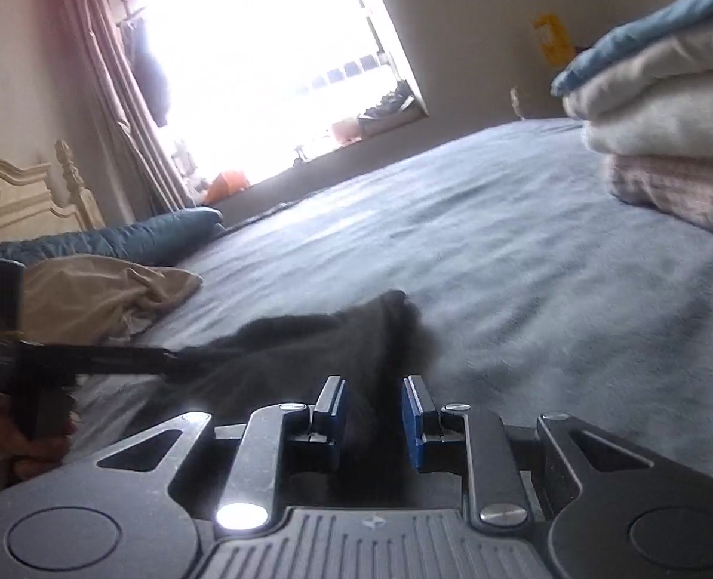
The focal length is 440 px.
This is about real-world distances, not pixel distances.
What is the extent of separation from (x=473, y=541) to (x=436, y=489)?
0.360 feet

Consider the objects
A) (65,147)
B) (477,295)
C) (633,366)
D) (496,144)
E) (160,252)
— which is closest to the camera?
(633,366)

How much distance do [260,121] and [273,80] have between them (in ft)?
0.95

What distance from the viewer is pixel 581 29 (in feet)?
6.03

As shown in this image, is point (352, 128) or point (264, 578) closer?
point (264, 578)

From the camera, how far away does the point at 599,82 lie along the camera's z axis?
26.4 centimetres

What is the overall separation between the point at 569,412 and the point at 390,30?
95.12 inches

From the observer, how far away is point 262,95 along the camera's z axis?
2709 mm

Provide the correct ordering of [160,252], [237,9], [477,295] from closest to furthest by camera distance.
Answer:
[477,295]
[160,252]
[237,9]

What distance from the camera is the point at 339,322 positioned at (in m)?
0.33

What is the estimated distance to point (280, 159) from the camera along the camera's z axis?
280.2 cm

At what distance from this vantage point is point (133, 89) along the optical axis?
2122 millimetres

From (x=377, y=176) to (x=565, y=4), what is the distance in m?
1.61

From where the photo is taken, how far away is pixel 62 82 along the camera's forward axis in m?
1.93

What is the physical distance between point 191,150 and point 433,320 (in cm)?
293.8

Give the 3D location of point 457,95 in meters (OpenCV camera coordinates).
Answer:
(0.513, -1.000, 2.112)

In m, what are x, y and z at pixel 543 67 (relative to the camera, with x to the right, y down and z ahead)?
(0.961, -1.151, 1.963)

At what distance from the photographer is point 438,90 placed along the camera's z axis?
2.12 m

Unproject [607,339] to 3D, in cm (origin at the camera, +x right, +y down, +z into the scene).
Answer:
(12.3, 2.5, 19.4)

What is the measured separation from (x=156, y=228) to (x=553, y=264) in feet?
4.69

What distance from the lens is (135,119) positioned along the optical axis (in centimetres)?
214.8

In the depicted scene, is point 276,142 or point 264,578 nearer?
point 264,578
